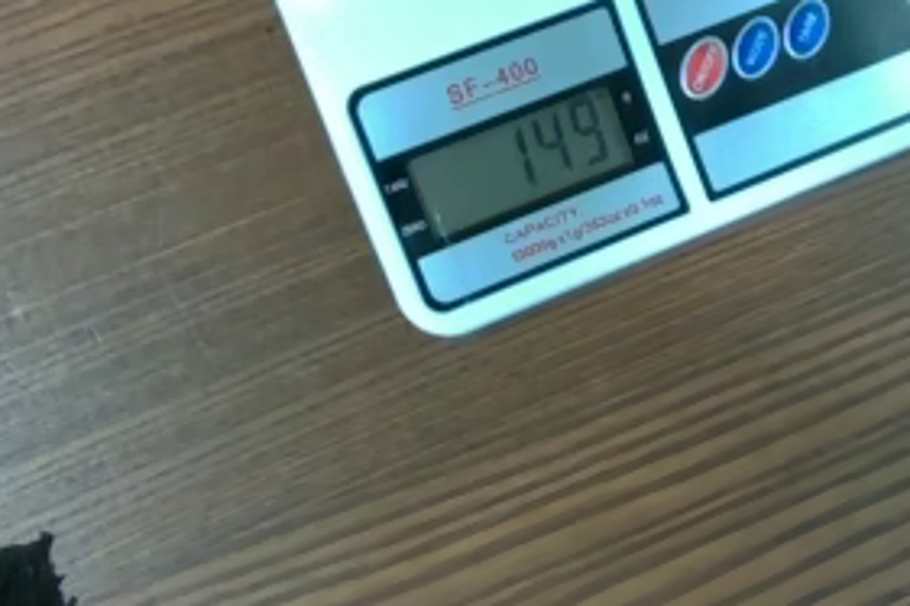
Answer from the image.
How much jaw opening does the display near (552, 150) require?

Roughly 0.8 in.

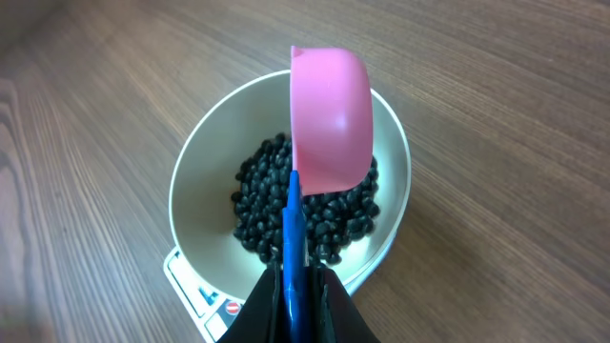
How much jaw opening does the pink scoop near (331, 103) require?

Roughly 1.3 in.

